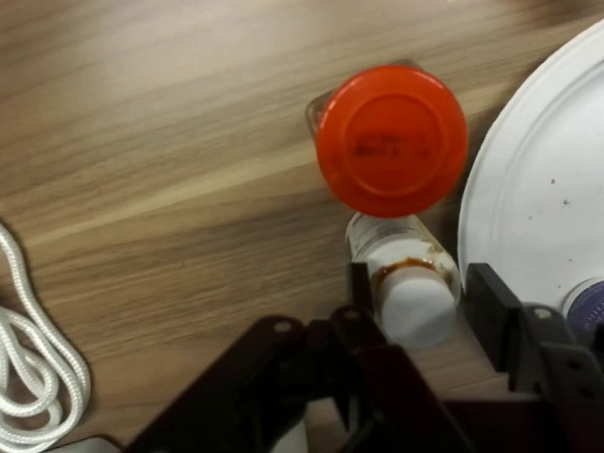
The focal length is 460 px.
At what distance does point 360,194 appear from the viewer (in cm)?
13.2

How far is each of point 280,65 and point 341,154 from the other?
116 mm

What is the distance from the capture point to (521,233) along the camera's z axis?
24.0 centimetres

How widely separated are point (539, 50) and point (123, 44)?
201 millimetres

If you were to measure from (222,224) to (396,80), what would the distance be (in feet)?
0.485

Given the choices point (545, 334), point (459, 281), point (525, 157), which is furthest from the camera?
point (525, 157)

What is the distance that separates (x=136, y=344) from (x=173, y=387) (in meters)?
0.034

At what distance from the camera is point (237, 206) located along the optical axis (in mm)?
246

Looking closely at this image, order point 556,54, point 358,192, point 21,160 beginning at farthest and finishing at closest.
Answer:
point 21,160 > point 556,54 > point 358,192

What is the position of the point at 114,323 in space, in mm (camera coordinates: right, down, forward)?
(-105, 54, 267)

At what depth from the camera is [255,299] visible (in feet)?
0.851

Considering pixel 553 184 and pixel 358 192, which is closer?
pixel 358 192

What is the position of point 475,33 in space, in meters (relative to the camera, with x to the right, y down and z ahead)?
(0.084, -0.093, 0.218)

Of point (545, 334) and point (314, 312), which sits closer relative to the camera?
point (545, 334)

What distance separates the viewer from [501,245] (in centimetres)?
23.5

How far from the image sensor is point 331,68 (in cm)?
22.6

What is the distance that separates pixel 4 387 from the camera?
0.264 metres

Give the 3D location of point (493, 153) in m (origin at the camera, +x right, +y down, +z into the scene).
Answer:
(0.090, -0.034, 0.212)

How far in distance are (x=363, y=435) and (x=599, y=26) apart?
0.204 meters

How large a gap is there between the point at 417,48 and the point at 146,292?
0.630ft

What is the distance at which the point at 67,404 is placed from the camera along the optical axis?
0.279 meters

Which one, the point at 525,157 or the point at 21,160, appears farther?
the point at 21,160

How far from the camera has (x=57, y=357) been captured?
0.267 meters
